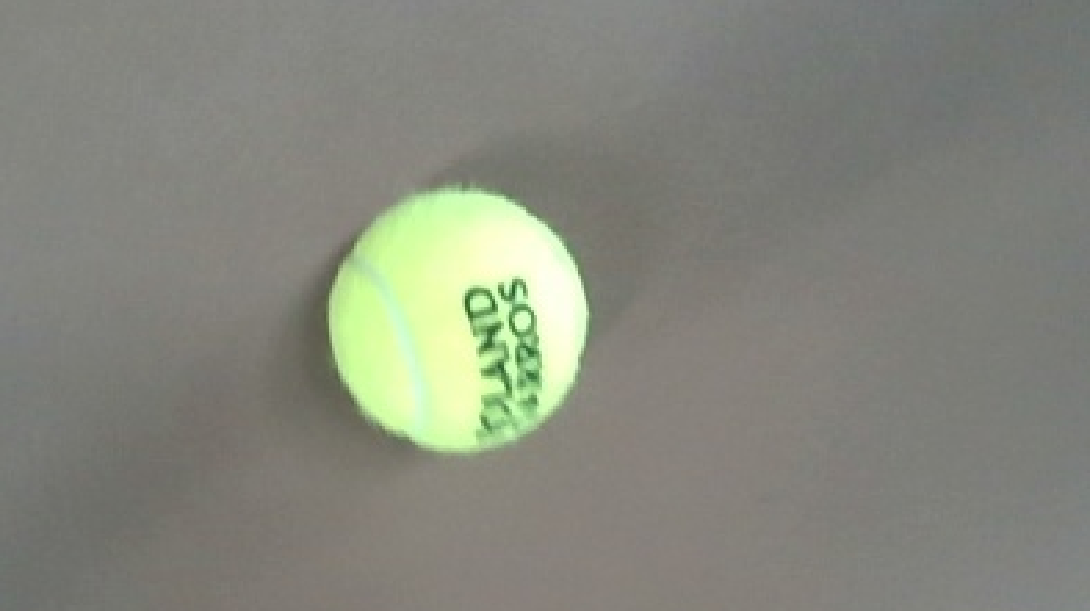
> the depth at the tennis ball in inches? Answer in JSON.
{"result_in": 10.2}
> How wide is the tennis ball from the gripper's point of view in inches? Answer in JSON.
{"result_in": 2.6}
